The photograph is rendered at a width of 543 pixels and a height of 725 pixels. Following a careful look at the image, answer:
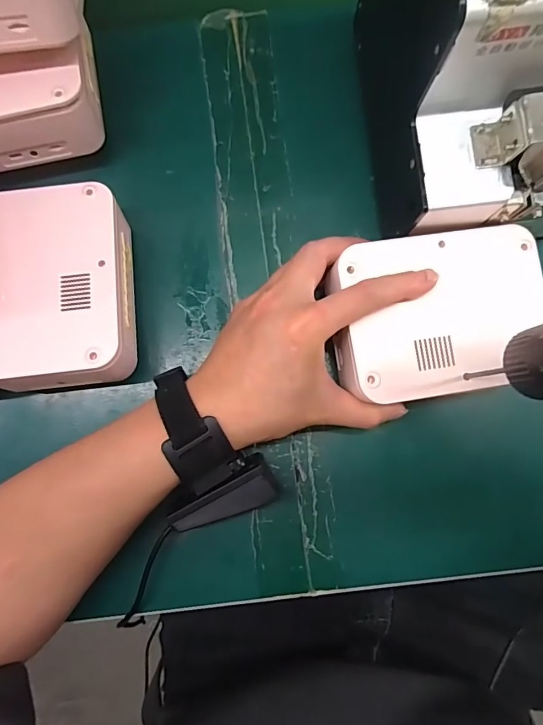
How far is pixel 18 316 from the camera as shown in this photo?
25.9 cm

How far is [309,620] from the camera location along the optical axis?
0.419m

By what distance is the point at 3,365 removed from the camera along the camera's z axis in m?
0.253

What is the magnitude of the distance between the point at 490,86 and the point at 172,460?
0.271m

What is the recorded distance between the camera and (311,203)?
32.8 cm

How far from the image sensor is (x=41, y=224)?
0.890ft

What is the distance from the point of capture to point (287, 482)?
0.307 m

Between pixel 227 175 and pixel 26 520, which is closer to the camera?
pixel 26 520

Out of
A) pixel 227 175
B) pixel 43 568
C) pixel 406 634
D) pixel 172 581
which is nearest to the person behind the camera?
pixel 43 568

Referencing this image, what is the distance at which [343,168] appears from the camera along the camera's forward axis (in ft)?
1.080

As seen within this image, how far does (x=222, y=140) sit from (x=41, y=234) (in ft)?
0.505

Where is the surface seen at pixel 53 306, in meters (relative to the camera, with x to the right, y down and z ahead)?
(-0.134, -0.034, 0.257)

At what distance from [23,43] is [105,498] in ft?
0.891

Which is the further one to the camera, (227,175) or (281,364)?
(227,175)

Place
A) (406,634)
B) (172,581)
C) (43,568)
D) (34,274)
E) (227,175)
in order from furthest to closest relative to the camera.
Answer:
1. (406,634)
2. (227,175)
3. (172,581)
4. (34,274)
5. (43,568)

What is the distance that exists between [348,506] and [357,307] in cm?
14.5

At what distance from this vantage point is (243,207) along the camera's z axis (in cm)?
32.6

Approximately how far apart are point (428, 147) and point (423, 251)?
5.8 cm

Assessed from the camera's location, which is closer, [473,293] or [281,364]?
[281,364]

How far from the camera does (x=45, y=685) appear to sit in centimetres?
89.2

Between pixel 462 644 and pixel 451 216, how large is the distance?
0.383 metres

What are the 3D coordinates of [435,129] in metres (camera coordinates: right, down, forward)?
(0.092, -0.131, 0.248)

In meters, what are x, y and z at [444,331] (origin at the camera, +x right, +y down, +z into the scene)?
(0.104, -0.019, 0.266)
